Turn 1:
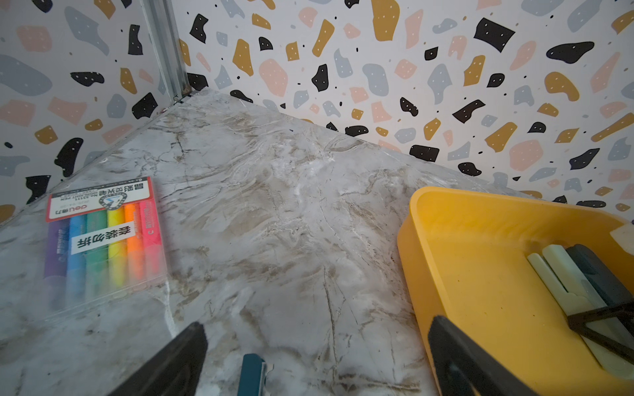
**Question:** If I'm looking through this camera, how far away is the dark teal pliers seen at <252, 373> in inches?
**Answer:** The camera is 6.6 inches from the dark teal pliers seen at <252, 373>.

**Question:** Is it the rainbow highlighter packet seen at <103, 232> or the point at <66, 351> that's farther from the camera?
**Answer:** Probably the rainbow highlighter packet seen at <103, 232>.

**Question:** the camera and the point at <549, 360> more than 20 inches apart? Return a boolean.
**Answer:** false

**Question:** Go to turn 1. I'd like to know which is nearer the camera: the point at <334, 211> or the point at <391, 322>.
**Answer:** The point at <391, 322> is closer.

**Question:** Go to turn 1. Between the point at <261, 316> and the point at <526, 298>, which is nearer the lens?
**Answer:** Pretty sure it's the point at <261, 316>.

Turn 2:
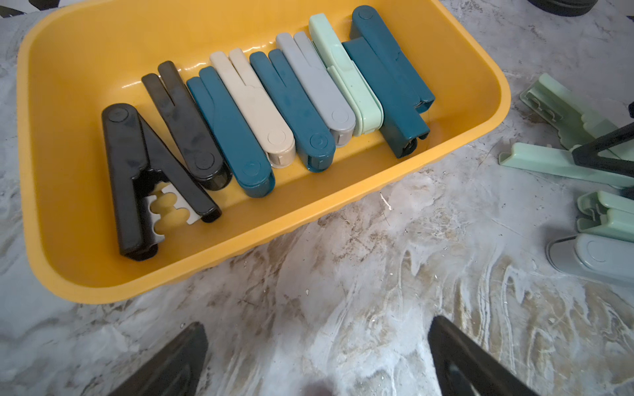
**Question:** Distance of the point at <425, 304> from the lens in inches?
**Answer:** Looks like 7.5 inches.

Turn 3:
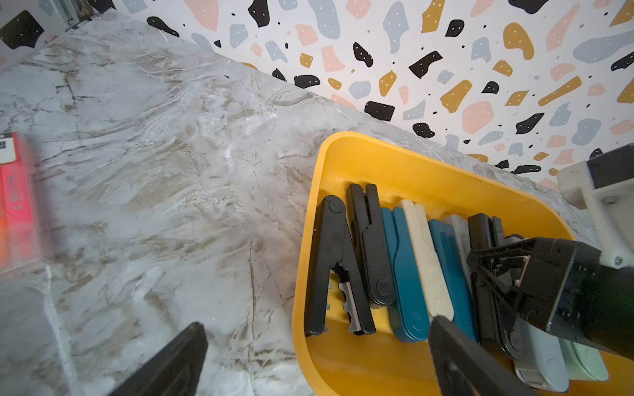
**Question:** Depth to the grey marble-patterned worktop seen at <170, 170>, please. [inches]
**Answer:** About 9.9 inches from the camera.

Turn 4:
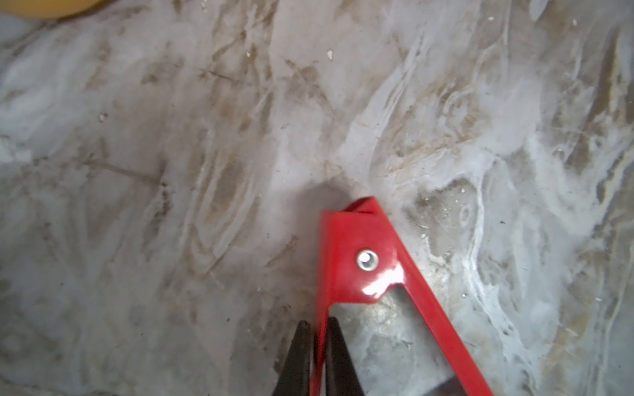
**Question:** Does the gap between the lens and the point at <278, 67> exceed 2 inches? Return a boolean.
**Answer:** true

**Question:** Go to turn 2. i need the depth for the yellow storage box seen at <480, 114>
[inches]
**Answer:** Close to 7.5 inches.

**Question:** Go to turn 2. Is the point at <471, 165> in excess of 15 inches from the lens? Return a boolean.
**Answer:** false

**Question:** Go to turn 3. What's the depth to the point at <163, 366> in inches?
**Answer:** Estimated at 2.8 inches.

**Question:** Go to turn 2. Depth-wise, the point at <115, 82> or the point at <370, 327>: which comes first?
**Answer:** That would be the point at <370, 327>.

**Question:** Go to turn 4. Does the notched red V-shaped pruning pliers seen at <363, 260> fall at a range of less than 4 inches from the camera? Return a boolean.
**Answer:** true

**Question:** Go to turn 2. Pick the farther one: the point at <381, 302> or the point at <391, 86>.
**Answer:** Looks like the point at <391, 86>.

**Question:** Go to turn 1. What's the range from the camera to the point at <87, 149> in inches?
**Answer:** 13.3 inches, roughly.

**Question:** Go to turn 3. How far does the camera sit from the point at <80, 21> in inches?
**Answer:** Estimated at 13.7 inches.

